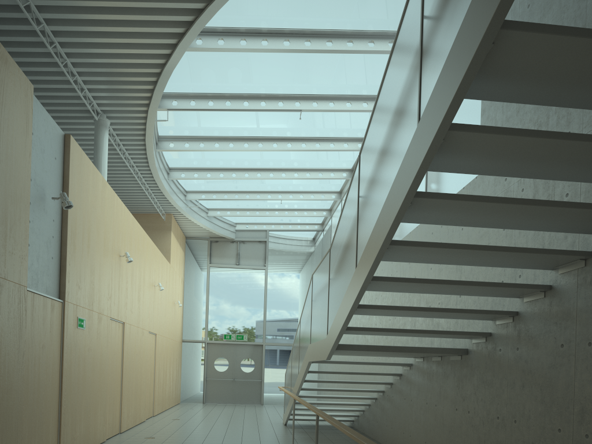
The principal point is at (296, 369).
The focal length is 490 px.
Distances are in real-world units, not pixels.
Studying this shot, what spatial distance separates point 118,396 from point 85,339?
2.19 meters

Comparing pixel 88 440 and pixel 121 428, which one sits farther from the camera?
pixel 121 428

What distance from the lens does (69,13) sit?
5.54 m

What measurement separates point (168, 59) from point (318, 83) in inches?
107

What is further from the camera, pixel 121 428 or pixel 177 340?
pixel 177 340

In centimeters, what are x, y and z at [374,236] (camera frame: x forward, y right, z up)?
(342, 55, 92)

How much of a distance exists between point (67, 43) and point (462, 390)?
6451 mm

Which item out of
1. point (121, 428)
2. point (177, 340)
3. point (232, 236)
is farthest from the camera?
point (232, 236)

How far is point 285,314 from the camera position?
56.1 feet

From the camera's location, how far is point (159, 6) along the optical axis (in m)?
5.49

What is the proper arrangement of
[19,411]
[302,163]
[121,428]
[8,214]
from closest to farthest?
[8,214], [19,411], [121,428], [302,163]

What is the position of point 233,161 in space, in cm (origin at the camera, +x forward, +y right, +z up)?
(1136, -145, 480)

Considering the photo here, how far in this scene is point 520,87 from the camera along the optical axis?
227 cm

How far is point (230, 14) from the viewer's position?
638 cm

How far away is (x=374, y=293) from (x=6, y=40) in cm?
675

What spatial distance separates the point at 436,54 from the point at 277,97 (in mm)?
6945

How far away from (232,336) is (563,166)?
14610mm

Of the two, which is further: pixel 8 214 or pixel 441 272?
pixel 441 272

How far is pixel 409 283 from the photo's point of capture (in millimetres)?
3881

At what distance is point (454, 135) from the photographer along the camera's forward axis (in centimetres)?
242

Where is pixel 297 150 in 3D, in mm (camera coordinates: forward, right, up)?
(10260, 30, 4575)

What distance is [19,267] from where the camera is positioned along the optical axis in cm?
487

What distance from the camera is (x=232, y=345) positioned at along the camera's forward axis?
17.0 m
